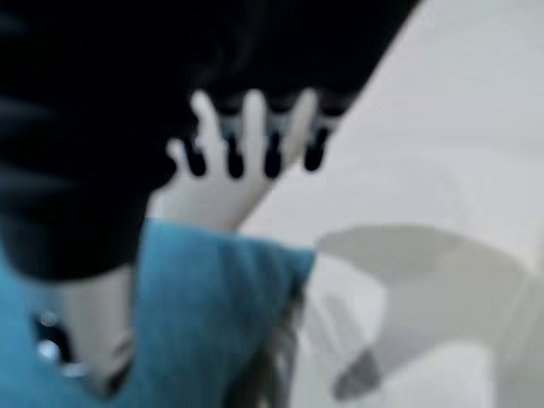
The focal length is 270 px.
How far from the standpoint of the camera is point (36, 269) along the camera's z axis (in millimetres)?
76

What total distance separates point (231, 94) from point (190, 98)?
0.119 feet

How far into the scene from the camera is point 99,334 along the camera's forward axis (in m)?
0.096

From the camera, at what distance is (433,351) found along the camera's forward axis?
0.591 ft

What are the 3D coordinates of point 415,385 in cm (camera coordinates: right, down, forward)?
(10.1, 10.9, 17.4)

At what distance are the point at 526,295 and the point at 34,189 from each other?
0.869 feet

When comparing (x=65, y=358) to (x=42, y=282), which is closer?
(x=42, y=282)

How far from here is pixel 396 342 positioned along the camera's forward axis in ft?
0.625

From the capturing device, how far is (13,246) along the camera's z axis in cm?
7.1

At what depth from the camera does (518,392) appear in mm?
153

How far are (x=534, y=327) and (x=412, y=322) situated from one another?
0.069 meters

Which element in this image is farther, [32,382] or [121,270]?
[32,382]

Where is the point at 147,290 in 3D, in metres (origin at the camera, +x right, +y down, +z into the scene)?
(-0.068, 0.045, 0.164)

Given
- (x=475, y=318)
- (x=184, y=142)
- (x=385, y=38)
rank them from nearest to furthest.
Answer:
1. (x=385, y=38)
2. (x=184, y=142)
3. (x=475, y=318)

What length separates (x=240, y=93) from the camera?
9.1cm

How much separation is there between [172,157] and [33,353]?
0.120m

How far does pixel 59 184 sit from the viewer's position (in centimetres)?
6.2

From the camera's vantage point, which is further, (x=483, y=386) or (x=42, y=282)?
(x=483, y=386)

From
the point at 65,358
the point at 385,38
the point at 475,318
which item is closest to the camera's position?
the point at 385,38

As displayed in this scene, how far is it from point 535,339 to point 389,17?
212mm

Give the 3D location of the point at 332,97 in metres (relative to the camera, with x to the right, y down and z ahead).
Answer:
(0.024, -0.039, 0.087)

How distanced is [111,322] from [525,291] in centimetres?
24.7

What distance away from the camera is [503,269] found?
19.2cm
